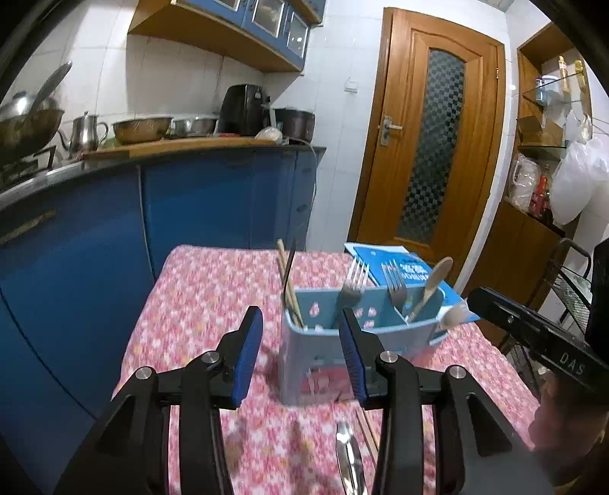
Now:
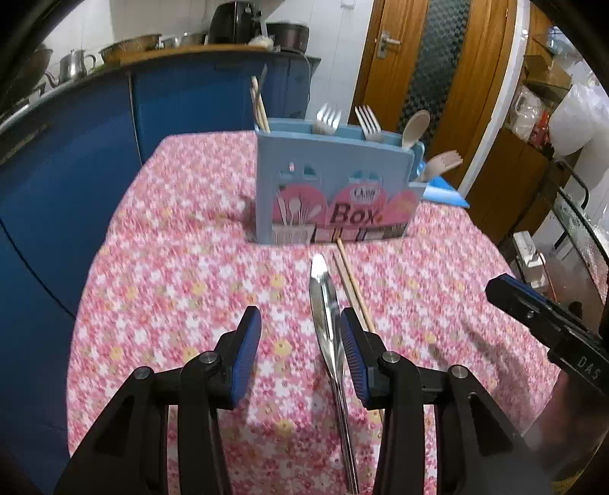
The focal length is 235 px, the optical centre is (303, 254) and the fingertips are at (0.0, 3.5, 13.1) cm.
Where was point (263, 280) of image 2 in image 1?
[294, 445]
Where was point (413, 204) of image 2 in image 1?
[432, 353]
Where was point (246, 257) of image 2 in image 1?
[275, 422]
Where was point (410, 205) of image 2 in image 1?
[429, 355]
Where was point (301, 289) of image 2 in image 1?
[329, 450]
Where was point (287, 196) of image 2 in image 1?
[317, 376]
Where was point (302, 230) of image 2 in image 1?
[328, 396]
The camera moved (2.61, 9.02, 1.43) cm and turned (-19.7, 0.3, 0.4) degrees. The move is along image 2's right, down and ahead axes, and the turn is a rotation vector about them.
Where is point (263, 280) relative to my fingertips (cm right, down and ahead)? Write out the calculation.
Match in image 1: (294, 445)
Lens distortion: too large to triangulate
Estimated depth: about 20.4 cm
Right of the camera = (x - centre x) * depth / focal length = (263 - 303) * 20.4 / 235 = -3.5 cm
Down from the camera = (y - centre y) * depth / focal length = (280 - 254) * 20.4 / 235 = 2.3 cm
Offset = (right, down, depth) - fingertips = (-3.5, 2.3, 20.4) - (0.0, 3.5, 13.1) = (-3.5, -1.2, 7.3) cm
Between the fingers? no
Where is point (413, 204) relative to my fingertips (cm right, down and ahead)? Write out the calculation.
Match in image 1: (432, 353)
Lens distortion: too large to triangulate
Estimated depth: about 24.6 cm
Right of the camera: about 12.7 cm
Down from the camera: about -5.7 cm
Offset = (right, down, depth) - fingertips = (12.7, -5.7, 24.6) - (0.0, 3.5, 13.1) = (12.7, -9.2, 11.5) cm
Between the fingers? no
